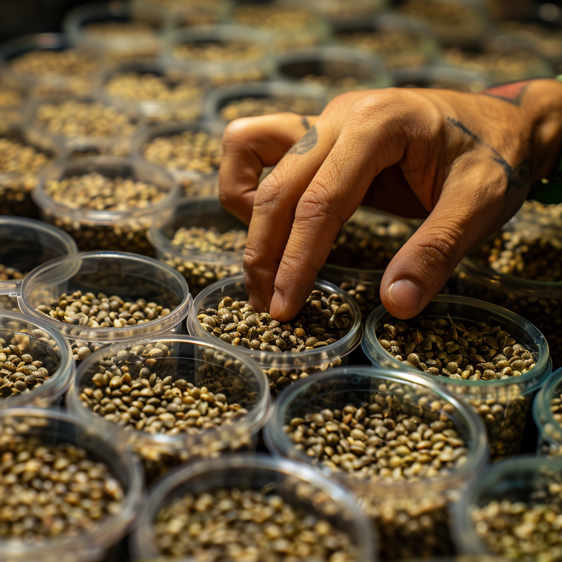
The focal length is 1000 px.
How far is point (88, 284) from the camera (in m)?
0.42
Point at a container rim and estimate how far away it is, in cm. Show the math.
Pixel: (378, 487)
Opposite edges: (274, 412), (488, 448)
Span in the image = √((488 − 274)² + (448 − 412)²) = 217 px
Real span ≈ 7.1 cm
Depth = focal length × real span / span in the image = 1000 × 7.1 / 217 = 32.7 cm
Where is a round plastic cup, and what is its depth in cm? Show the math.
Pixel: (400, 496)
Opposite edges: (311, 377), (453, 551)
Span in the image = √((453 − 311)² + (551 − 377)²) = 225 px
Real span ≈ 7.1 cm
Depth = focal length × real span / span in the image = 1000 × 7.1 / 225 = 31.6 cm
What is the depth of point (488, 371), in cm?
36.2
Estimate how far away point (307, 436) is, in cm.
33.6
